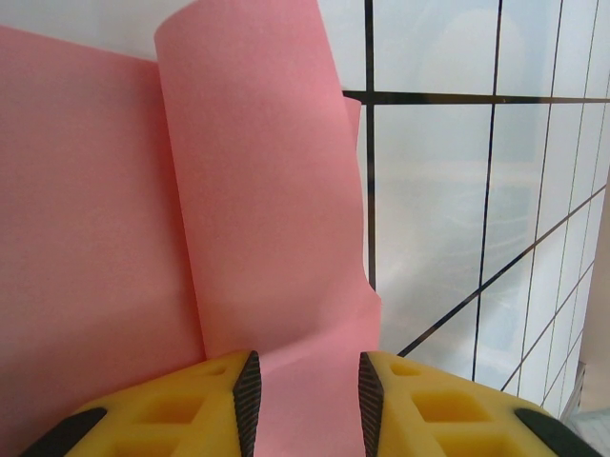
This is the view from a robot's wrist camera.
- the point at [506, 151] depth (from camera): 20 cm
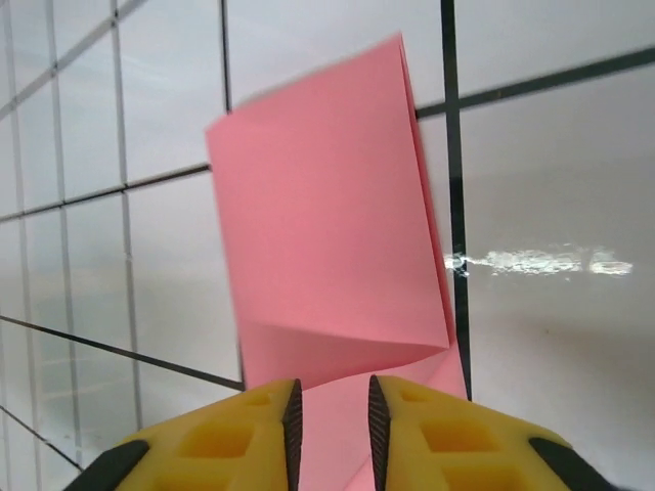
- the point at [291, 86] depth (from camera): 15 cm
